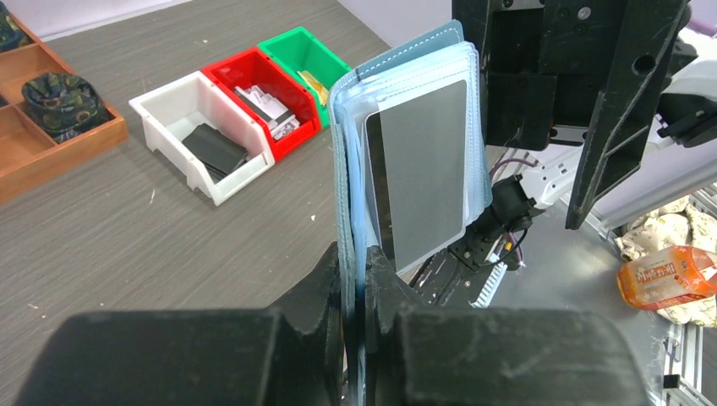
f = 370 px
Moving the exposed dark grey card at x=417, y=130 horizontally to reach the white bin at x=188, y=103: right or left?
left
Is the white bin at x=188, y=103 under 0.3 metres wide? (Y/N)
Y
quick one: in the image, would the exposed dark grey card at x=417, y=130 go down or up to get to the green bin at x=297, y=51?
up
Someone wants to drag the green bin at x=297, y=51 to the white bin at x=188, y=103. Do they drag it right or left in the picture?
left
